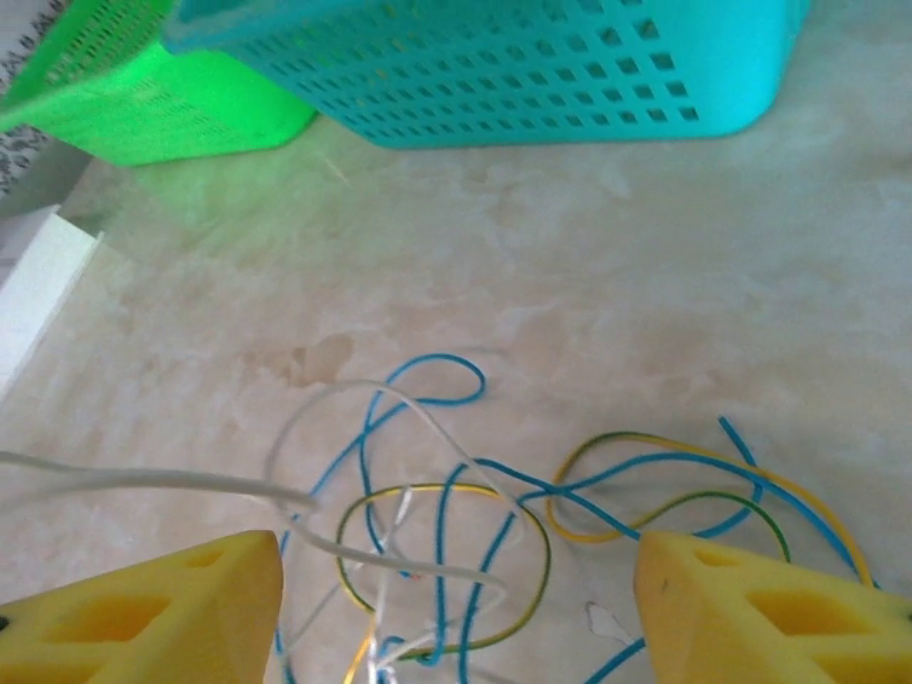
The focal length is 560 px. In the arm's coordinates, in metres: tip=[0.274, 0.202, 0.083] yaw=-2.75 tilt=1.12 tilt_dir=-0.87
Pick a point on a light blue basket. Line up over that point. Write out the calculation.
Light blue basket: pixel (409, 71)
Going straight down, the gripper lands at: (605, 613)
Error right in the picture ≈ -0.025 m
Error up in the picture ≈ 0.176 m
Picture right, in the arm's axes = (cos(yaw), sin(yaw)) = (cos(-2.75), sin(-2.75)) = (-0.924, -0.382)
Picture up, in the arm's axes = (-sin(yaw), cos(yaw)) = (0.382, -0.924)
Move = error right * picture right + error up * picture up = -0.025 * (-0.924, -0.382) + 0.176 * (0.382, -0.924) = (0.090, -0.153) m
New position = tip + move = (0.274, 0.202) + (0.090, -0.153) = (0.364, 0.049) m
Distance to move = sqrt(0.090^2 + (-0.153)^2) = 0.178 m
Lined up already (within 0.02 m)? 0.178 >= 0.02, so no
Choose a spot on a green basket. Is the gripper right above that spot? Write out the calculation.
Green basket: pixel (100, 86)
Going straight down, the gripper lands at: (605, 613)
Error right in the picture ≈ -0.207 m
Error up in the picture ≈ 0.265 m
Picture right, in the arm's axes = (cos(yaw), sin(yaw)) = (cos(-2.75), sin(-2.75)) = (-0.924, -0.382)
Picture up, in the arm's axes = (-sin(yaw), cos(yaw)) = (0.382, -0.924)
Move = error right * picture right + error up * picture up = -0.207 * (-0.924, -0.382) + 0.265 * (0.382, -0.924) = (0.292, -0.166) m
New position = tip + move = (0.274, 0.202) + (0.292, -0.166) = (0.566, 0.036) m
Distance to move = sqrt(0.292^2 + (-0.166)^2) = 0.336 m
Lined up (within 0.02 m)? 0.336 >= 0.02, so no
